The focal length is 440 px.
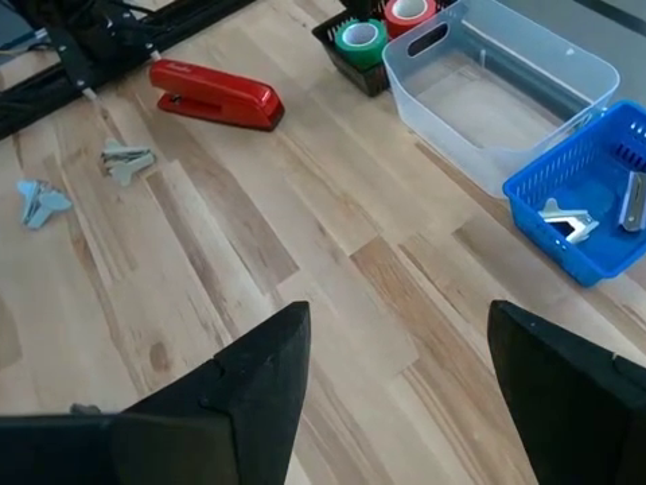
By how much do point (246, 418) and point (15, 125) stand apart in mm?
749

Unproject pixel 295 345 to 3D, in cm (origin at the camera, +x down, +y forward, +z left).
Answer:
(2.1, 8.9, 0.5)

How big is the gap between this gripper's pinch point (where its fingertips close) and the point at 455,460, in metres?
0.270

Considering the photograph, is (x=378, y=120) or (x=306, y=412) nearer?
(x=306, y=412)

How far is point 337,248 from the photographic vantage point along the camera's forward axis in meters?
0.436

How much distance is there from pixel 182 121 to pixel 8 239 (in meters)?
0.247

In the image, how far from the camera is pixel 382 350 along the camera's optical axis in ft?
1.229

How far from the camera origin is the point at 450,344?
1.189 feet

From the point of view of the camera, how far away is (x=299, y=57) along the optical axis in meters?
0.600

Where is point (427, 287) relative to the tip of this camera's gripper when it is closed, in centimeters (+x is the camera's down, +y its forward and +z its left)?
(2.3, 28.5, -7.5)

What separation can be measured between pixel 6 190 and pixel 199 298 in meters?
0.346

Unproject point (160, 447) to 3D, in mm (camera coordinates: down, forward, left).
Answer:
(20, 43, 15)

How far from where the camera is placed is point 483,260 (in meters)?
0.391

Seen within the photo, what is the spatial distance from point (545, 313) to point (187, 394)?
0.361m

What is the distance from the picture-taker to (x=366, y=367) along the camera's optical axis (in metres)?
0.371

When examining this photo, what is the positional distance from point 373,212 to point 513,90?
8.73 inches

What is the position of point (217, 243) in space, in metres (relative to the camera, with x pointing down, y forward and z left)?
(0.001, 0.475, 0.111)

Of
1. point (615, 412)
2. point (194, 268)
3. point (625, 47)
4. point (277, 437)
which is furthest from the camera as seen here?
point (625, 47)

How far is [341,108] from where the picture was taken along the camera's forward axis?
20.97 inches

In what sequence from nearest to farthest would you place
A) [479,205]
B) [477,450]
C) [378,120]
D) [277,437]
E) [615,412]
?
[615,412] → [277,437] → [477,450] → [479,205] → [378,120]

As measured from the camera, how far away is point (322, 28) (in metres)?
0.532

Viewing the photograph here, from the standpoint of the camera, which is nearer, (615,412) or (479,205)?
(615,412)

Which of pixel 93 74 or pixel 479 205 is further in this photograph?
pixel 93 74

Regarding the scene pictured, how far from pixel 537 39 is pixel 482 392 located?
35.1cm

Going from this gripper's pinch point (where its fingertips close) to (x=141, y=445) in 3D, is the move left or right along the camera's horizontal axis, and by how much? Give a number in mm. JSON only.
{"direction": "left", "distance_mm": 37}

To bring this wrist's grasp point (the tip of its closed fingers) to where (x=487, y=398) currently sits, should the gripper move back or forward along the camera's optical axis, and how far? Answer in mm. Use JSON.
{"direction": "forward", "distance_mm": 227}

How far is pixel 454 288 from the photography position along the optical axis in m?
0.385
